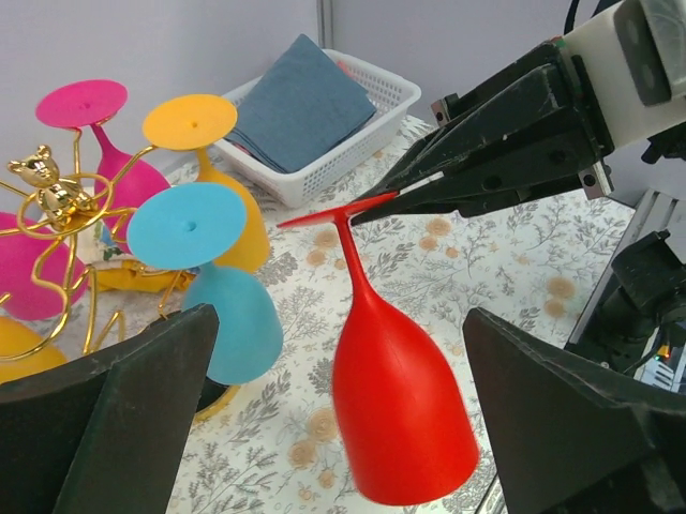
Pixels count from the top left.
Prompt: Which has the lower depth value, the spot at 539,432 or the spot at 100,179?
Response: spot at 539,432

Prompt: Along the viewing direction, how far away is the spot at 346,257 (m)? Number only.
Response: 0.245

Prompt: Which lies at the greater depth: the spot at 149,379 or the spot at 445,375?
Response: spot at 445,375

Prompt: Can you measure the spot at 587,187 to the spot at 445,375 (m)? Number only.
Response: 0.123

